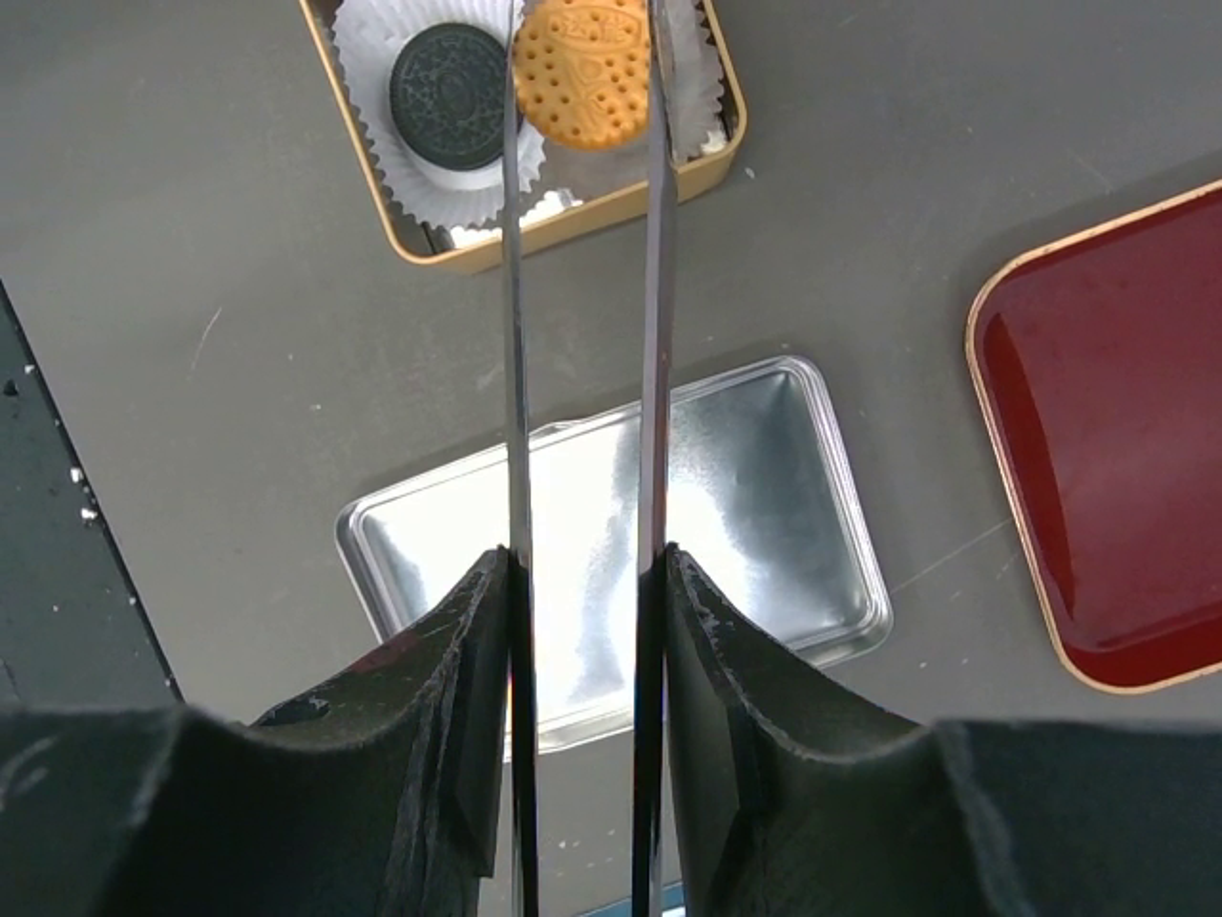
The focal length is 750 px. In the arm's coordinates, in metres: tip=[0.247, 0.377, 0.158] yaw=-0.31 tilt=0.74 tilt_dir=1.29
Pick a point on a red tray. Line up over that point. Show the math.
Red tray: pixel (1096, 333)
Spot straight below the gripper: (604, 468)
Gap right in the image ≈ 0.178 m
Gap up in the image ≈ 0.053 m
Image right, in the arm's axes = (cos(yaw), sin(yaw)) = (cos(-0.31), sin(-0.31)) = (0.952, -0.305)
Image up, in the arm's axes = (-sin(yaw), cos(yaw)) = (0.305, 0.952)
Move = gap right × image right + gap up × image up = 0.178 × (0.952, -0.305) + 0.053 × (0.305, 0.952) = (0.186, -0.004) m
Target = tip + move = (0.247, 0.377) + (0.186, -0.004) = (0.433, 0.373) m
Distance to move = √(0.186² + (-0.004)²) = 0.186 m
Lined up to begin with (within 0.02 m)? 0.186 ≥ 0.02, so no
